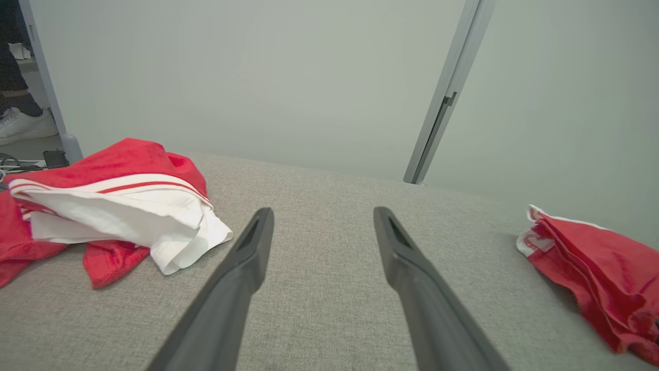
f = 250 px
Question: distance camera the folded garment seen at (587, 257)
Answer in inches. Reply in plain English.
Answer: The depth is 9.3 inches.

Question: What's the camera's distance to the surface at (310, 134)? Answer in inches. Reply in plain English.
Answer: Estimated at 26.4 inches.

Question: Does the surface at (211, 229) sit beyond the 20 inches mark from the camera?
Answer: no

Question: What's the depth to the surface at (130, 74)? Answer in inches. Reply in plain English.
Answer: Roughly 22.7 inches from the viewpoint.

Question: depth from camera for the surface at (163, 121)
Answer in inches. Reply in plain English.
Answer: Estimated at 25.1 inches.

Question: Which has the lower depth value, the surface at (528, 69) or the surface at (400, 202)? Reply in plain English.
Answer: The surface at (400, 202) is closer.

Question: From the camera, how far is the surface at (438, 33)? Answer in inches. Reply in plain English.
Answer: It's 22.1 inches away.

